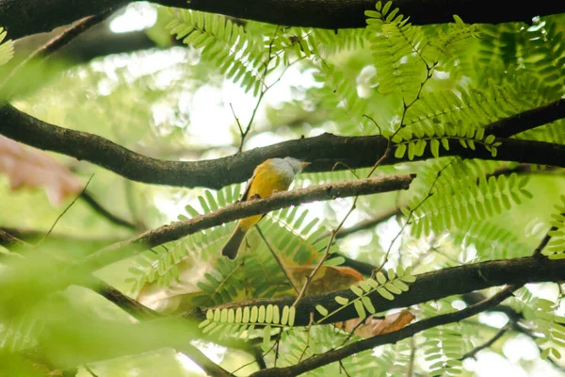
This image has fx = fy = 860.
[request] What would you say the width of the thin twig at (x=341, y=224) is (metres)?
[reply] Approximately 0.004m
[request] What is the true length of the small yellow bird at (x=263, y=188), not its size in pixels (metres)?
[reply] Approximately 0.137m
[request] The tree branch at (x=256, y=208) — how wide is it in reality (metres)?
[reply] Approximately 0.013m
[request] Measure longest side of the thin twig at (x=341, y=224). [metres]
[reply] Approximately 0.176m
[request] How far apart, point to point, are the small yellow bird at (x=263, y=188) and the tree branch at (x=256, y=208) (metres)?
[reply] Approximately 0.292m
